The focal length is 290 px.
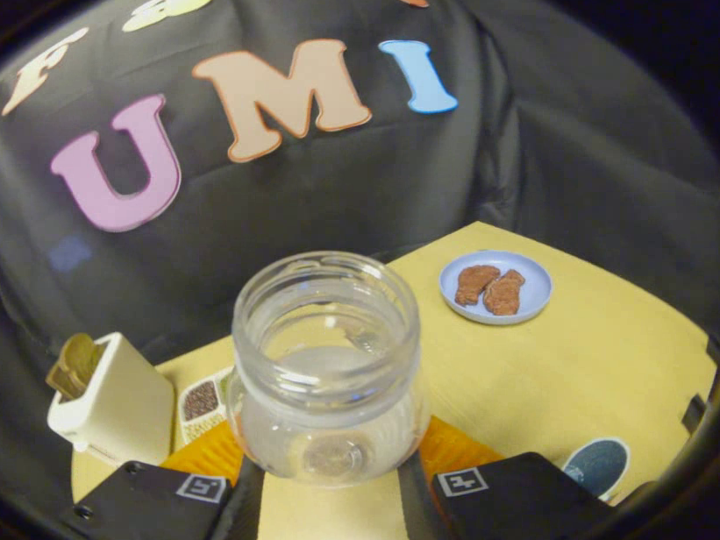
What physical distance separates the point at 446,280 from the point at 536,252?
0.883ft

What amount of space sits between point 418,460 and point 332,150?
0.652 m

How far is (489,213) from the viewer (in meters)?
0.877

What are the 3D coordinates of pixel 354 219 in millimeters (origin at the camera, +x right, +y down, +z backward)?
(-11, -139, -679)

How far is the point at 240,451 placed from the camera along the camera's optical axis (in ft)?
0.279

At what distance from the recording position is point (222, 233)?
0.555 metres

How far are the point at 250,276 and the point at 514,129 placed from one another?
1081 mm

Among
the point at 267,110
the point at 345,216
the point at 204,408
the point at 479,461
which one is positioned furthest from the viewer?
the point at 345,216

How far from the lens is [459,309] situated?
41.9 cm

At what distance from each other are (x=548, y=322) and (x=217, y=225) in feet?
2.142

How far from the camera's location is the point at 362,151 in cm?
62.9

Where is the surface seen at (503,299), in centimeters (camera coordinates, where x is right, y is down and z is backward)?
(23.5, 4.9, -42.6)

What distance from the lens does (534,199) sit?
38.22 inches

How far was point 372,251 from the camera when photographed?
2.390ft

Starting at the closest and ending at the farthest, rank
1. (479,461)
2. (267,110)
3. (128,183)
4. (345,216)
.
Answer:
(479,461) → (128,183) → (267,110) → (345,216)

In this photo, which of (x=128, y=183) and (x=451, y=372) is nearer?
(x=451, y=372)

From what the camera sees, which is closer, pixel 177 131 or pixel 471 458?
pixel 471 458

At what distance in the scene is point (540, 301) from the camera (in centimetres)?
40.2

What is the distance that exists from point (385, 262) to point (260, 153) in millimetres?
434

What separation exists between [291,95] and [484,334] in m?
0.655

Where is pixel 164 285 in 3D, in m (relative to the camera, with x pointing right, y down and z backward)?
(-0.427, 0.030, -0.527)

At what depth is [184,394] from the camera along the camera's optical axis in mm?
350
